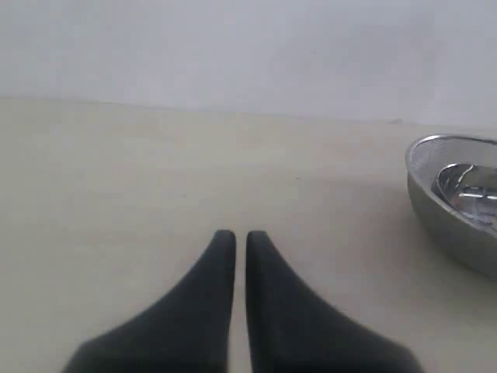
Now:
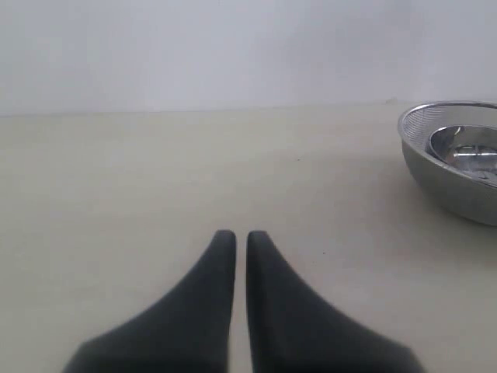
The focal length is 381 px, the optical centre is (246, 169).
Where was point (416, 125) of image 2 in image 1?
[424, 158]
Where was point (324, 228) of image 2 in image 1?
[318, 259]
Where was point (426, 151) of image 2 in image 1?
[432, 189]
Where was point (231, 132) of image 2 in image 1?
[231, 139]
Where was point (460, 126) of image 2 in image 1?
[472, 164]
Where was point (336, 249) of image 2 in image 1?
[328, 285]
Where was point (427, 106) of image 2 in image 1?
[438, 137]
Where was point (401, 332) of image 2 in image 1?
out of view
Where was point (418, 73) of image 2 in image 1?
[430, 97]
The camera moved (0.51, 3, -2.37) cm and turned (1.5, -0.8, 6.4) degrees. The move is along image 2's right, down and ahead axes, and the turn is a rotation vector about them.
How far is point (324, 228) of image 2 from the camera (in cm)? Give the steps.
Same point in image 1: (318, 259)
Lens distortion: small
Corrected for the turn = (318, 259) rotated by (-1.5, 0.8, -6.4) degrees = (334, 261)
Parallax in y = 261 - 228 = 33 px
Pixels from centre = 261 - 169 = 92 px
Depth = (focal length * move down - pixels from centre * move ahead) / parallax = (381 * 3 - 92 * (-2.37)) / 33 = (1143 - (-218.04)) / 33 = 1361.04 / 33 = 41.2 cm
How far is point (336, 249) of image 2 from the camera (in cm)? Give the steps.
Same point in image 1: (328, 285)
Lens distortion: small
Corrected for the turn = (328, 285) rotated by (-1.5, 0.8, -6.4) degrees = (347, 286)
Parallax in y = 286 - 249 = 37 px
Pixels from centre = 286 - 169 = 117 px
Depth = (focal length * move down - pixels from centre * move ahead) / parallax = (381 * 3 - 117 * (-2.37)) / 37 = (1143 - (-277.29)) / 37 = 1420.29 / 37 = 38.4 cm
